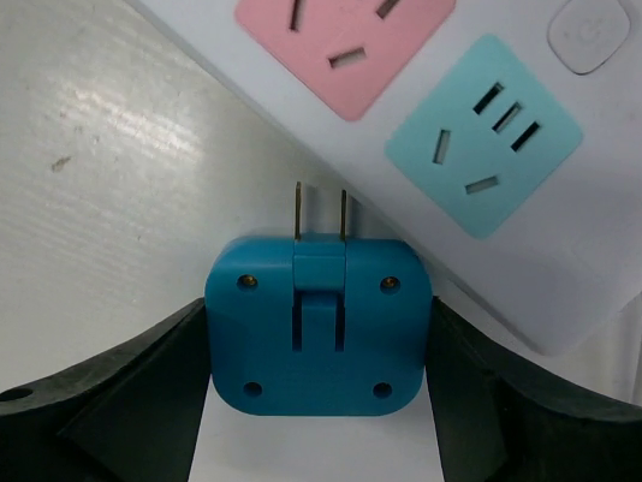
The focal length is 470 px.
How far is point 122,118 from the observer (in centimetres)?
13.3

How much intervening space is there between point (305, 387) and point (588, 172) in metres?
0.095

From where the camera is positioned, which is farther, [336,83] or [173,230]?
[173,230]

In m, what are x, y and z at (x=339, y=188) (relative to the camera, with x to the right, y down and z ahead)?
(0.006, -0.015, 0.139)

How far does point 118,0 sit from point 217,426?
0.137 meters

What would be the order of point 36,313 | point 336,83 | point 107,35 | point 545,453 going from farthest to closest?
point 36,313 → point 107,35 → point 336,83 → point 545,453

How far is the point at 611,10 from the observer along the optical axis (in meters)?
0.092

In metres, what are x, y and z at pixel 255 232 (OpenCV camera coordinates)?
(-0.020, -0.002, 0.144)

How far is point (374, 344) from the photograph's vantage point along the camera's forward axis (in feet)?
0.443

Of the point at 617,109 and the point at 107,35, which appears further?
the point at 107,35

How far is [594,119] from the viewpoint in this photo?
9.9 cm

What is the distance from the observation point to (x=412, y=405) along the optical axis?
0.544 ft

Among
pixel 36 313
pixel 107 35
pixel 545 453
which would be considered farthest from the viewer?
pixel 36 313

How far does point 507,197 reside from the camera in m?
0.106

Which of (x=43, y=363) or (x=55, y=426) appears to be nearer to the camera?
(x=55, y=426)

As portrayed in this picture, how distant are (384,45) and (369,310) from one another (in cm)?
6.9

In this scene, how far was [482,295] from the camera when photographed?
114mm

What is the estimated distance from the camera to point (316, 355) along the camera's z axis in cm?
13.6

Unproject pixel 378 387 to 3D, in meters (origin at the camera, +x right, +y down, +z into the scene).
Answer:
(0.018, 0.046, 0.145)

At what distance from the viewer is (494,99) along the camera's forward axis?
0.323ft

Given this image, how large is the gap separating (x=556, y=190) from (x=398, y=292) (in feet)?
0.157

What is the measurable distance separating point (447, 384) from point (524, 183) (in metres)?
0.050

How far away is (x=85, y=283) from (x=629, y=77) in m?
0.156
